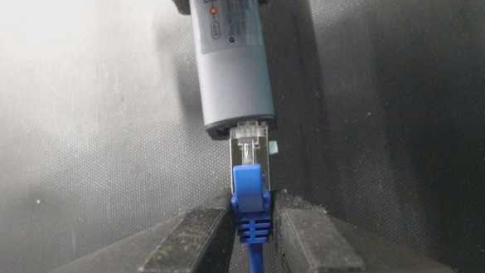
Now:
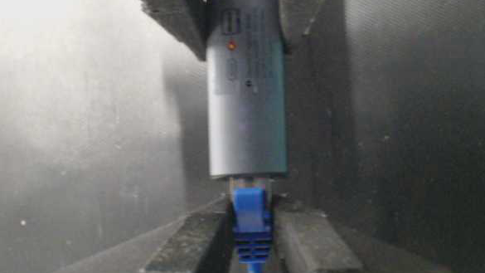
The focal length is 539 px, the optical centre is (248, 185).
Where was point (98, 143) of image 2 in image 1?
[108, 128]
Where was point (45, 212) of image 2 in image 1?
[60, 192]
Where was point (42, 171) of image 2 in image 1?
[58, 155]
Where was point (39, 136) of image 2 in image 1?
[55, 124]
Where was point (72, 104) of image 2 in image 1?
[85, 95]
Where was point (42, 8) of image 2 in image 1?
[58, 11]
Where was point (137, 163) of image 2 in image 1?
[144, 144]
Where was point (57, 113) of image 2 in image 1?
[71, 103]
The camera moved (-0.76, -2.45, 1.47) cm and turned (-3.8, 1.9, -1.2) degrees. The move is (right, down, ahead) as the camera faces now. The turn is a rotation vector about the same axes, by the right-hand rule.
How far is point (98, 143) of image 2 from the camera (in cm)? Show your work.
Same point in image 1: (108, 128)
Lens distortion: small
With the camera's turn undone = (108, 128) rotated by (3.8, -1.9, 1.2) degrees = (89, 88)
Disparity in y = 88 - 143 = -55 px
Pixels from centre = 88 - 185 = -97 px
Depth = (focal length * move down - pixels from centre * move ahead) / disparity = (539 * (-2.45) - (-97) * 1.47) / (-55) = (-1320.55 - (-142.59)) / (-55) = -1177.96 / (-55) = 21.4 cm
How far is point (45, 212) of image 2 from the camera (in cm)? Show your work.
Same point in image 1: (60, 192)
Lens distortion: small
With the camera's turn undone = (60, 192) rotated by (3.8, -1.9, 1.2) degrees = (40, 152)
Disparity in y = 152 - 212 = -60 px
Pixels from centre = 152 - 185 = -33 px
Depth = (focal length * move down - pixels from centre * move ahead) / disparity = (539 * (-2.45) - (-33) * 1.47) / (-60) = (-1320.55 - (-48.51)) / (-60) = -1272.04 / (-60) = 21.2 cm
